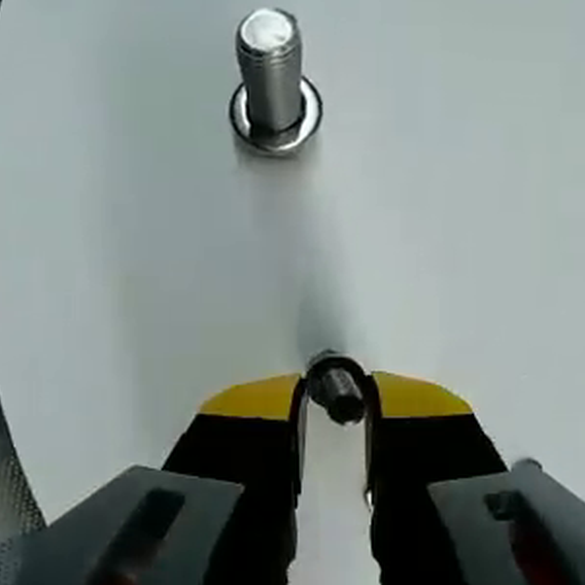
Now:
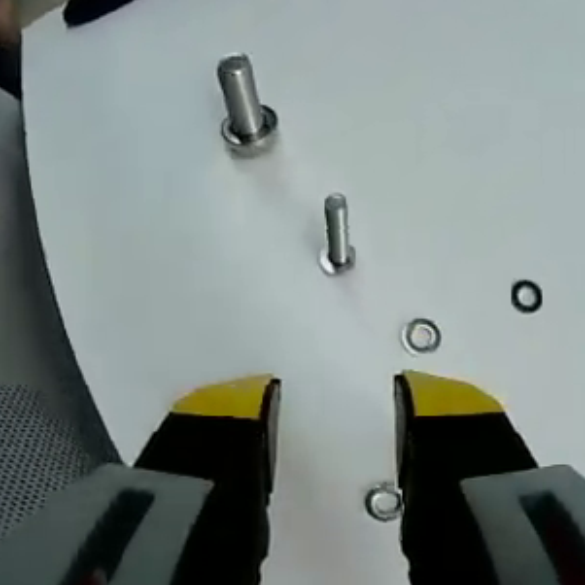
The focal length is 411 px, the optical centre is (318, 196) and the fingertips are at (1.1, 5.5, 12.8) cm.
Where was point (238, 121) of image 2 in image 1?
[259, 105]
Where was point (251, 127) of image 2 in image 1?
[278, 121]
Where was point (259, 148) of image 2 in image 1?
[283, 153]
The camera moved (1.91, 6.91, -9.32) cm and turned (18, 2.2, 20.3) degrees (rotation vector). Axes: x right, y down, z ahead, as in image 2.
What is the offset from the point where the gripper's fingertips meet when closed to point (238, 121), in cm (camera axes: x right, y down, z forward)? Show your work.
Same point in image 1: (259, 105)
Lens distortion: small
With the camera's turn undone = (259, 105) rotated by (-18, -2.2, -20.3) degrees = (239, 262)
Shift in y = 262 − 121 = 141 px
Pixels from centre = 262 − 196 = 66 px
Depth = (focal length × move down − pixels from centre × move ahead) ÷ shift = (411 × 6.91 − 66 × (-9.32)) ÷ 141 = (2840.01 − (-615.12)) ÷ 141 = 3455.13 ÷ 141 = 24.5 cm
Right of the camera ≈ -4.9 cm
Down from the camera ≈ -4.6 cm
Offset = (right, down, depth) − fingertips = (-4.9, -4.6, 24.5) − (1.1, 5.5, 12.8) = (-6.0, -10.1, 11.7) cm
Between the fingers? no
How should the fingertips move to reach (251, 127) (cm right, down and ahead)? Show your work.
Same point in image 1: (278, 121)
Lens distortion: small
With the camera's turn undone = (278, 121) rotated by (-18, -2.2, -20.3) degrees = (261, 270)
Shift in y = 270 − 127 = 143 px
Pixels from centre = 270 − 196 = 74 px
Depth = (focal length × move down − pixels from centre × move ahead) ÷ shift = (411 × 6.91 − 74 × (-9.32)) ÷ 143 = (2840.01 − (-689.68)) ÷ 143 = 3529.69 ÷ 143 = 24.7 cm
Right of the camera = (x − centre x) × depth ÷ focal length = (251 − 318) × 24.7 ÷ 411 = -4.0 cm
Down from the camera = (y − centre y) × depth ÷ focal length = (127 − 196) × 24.7 ÷ 411 = -4.1 cm
Offset = (right, down, depth) − fingertips = (-4.0, -4.1, 24.7) − (1.1, 5.5, 12.8) = (-5.1, -9.6, 11.9) cm
Between the fingers? no
